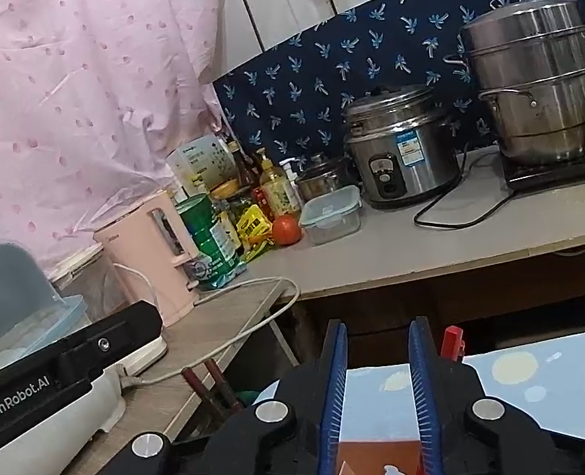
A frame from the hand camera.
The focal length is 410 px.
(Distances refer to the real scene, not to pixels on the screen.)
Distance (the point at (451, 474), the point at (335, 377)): 0.040 m
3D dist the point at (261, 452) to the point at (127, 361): 0.684 m
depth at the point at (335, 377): 0.095 m
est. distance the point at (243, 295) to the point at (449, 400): 0.736 m
